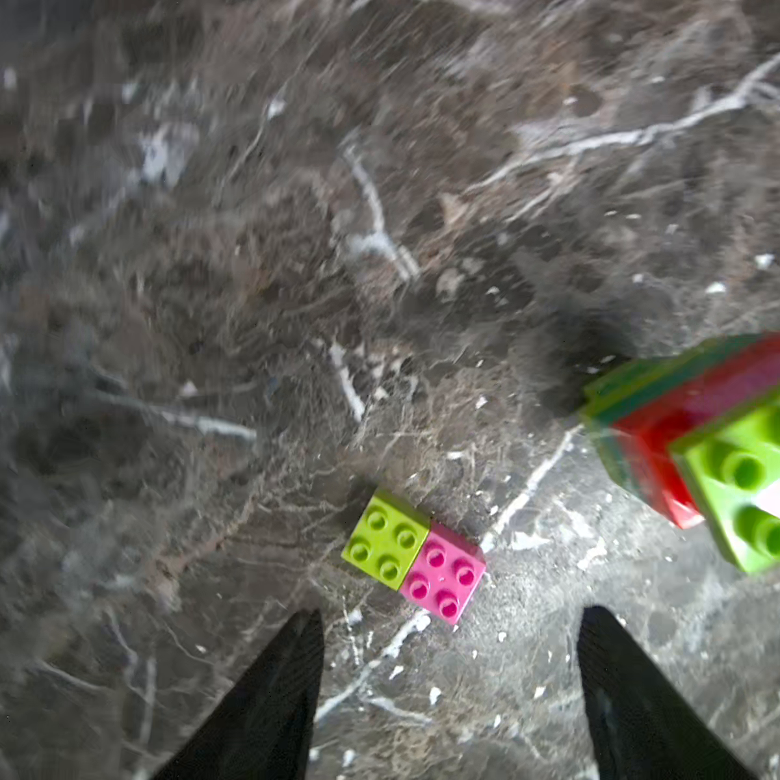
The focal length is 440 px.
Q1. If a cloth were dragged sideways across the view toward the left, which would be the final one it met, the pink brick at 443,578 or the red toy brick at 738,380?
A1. The pink brick.

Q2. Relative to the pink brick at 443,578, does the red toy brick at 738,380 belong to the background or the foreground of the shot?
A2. The foreground.

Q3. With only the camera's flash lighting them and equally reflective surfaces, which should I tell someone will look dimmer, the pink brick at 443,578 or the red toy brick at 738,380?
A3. The pink brick.

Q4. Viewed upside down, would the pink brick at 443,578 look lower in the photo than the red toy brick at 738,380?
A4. No.

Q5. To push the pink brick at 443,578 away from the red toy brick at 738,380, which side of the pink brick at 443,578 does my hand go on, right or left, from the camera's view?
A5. Right.

